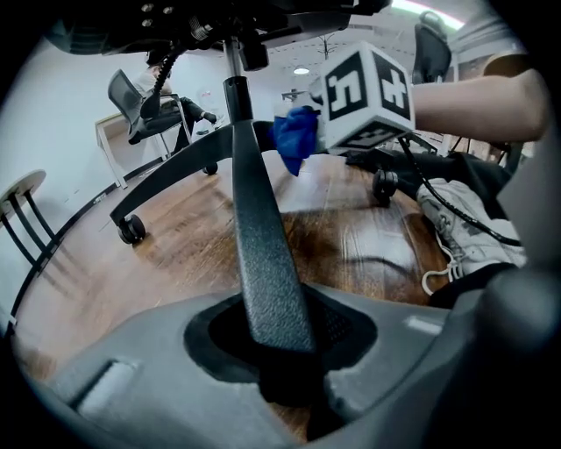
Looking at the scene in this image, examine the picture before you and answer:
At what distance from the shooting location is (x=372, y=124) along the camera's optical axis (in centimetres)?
7.5

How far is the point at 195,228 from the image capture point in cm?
24.9

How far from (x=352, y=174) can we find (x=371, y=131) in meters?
0.35

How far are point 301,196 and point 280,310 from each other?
26.1 cm

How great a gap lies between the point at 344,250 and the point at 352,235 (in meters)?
0.04

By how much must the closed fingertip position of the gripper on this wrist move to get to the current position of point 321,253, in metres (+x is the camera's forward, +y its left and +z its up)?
(0.071, -0.049, 0.008)

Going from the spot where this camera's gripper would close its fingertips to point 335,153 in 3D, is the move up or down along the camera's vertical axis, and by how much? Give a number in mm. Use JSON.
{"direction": "up", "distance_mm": 136}

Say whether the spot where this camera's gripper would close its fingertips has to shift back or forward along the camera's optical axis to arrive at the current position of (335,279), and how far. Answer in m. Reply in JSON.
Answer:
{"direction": "forward", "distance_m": 0.039}

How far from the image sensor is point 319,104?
0.440 feet

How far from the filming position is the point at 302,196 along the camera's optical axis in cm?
30.0

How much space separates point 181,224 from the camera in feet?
0.86

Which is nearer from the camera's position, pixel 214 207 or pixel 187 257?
pixel 187 257

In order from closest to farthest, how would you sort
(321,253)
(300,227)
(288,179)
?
(321,253) → (300,227) → (288,179)

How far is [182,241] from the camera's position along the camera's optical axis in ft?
0.73

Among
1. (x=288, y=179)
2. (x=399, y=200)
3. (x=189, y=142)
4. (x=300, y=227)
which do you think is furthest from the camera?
(x=189, y=142)

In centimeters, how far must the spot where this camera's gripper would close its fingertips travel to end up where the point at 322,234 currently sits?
11.8

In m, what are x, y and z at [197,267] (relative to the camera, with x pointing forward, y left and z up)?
(0.177, 0.127, -0.071)

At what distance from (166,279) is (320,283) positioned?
0.752ft

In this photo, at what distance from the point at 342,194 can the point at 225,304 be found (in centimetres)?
31.1

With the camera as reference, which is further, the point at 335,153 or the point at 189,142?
the point at 189,142

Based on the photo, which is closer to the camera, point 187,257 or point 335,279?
point 335,279

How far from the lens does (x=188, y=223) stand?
0.27 metres

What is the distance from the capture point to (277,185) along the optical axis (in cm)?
35.8

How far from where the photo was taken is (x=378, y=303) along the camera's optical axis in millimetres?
66

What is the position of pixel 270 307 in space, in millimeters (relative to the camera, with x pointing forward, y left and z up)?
(71, 6, -51)

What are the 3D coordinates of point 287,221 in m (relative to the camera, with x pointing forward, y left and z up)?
(0.241, -0.012, 0.000)

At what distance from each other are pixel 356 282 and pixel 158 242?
37.0 centimetres
